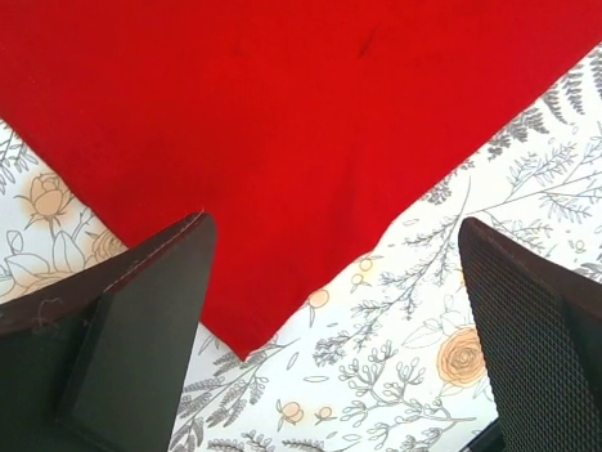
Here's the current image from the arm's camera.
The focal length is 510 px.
fingertip plane to the red cloth @ 272,41: 11 centimetres
the red cloth @ 272,41 left/right of gripper: left
